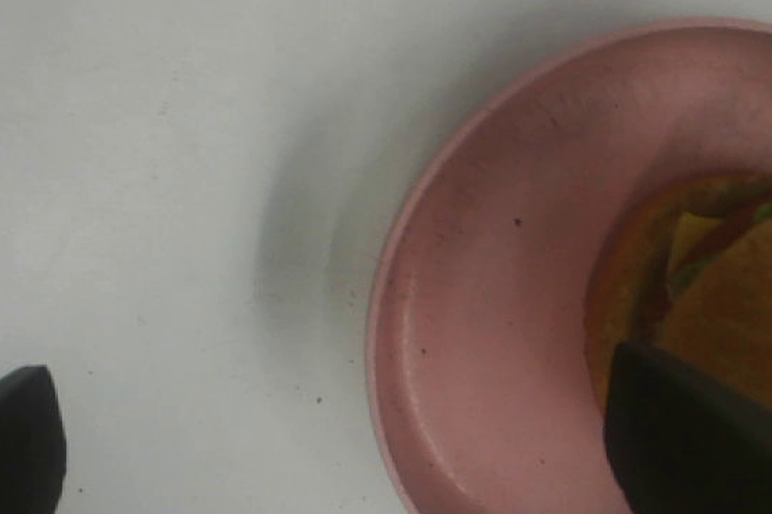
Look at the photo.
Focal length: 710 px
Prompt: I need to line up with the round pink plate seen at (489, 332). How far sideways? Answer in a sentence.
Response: It comes to 6.3 cm to the right.

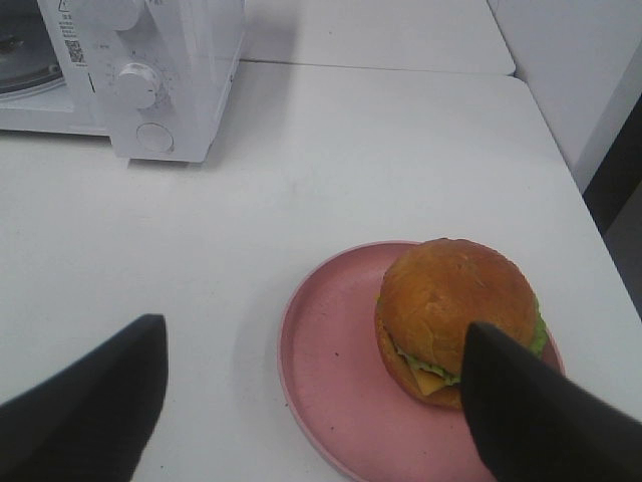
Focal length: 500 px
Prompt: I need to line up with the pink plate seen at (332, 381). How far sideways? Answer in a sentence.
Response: It comes to 1.2 cm to the right.

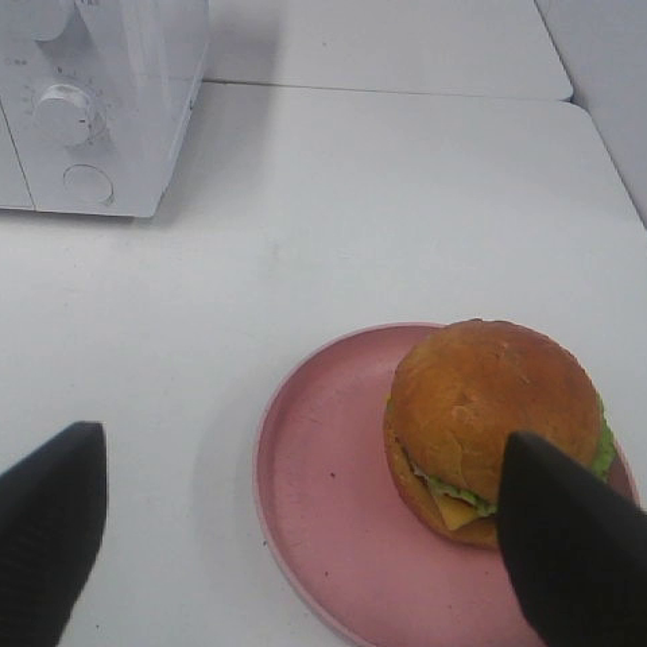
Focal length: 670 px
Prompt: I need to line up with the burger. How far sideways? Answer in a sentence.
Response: It comes to 8.4 cm to the right.

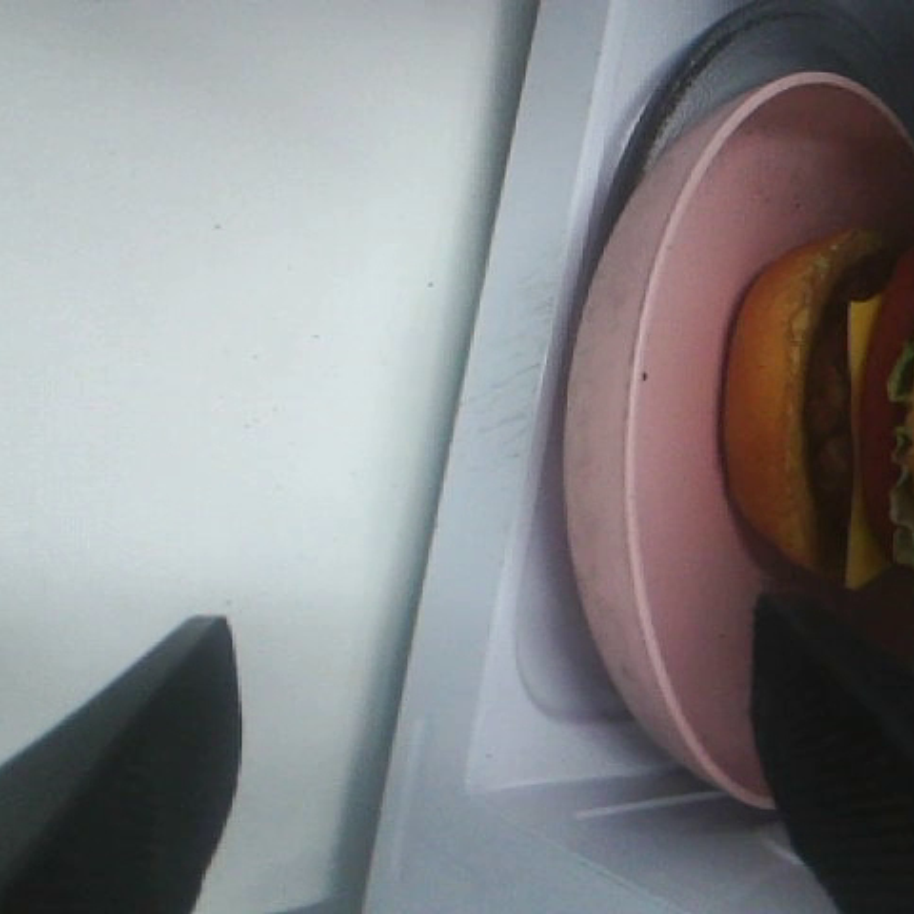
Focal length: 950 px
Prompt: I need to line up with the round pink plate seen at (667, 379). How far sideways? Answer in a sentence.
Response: It comes to 5.4 cm to the right.

